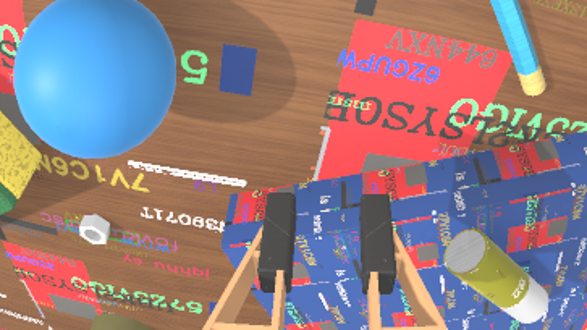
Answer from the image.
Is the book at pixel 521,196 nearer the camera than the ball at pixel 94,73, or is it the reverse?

ball

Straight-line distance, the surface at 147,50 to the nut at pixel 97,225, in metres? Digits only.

0.146

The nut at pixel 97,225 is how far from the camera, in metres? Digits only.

0.248

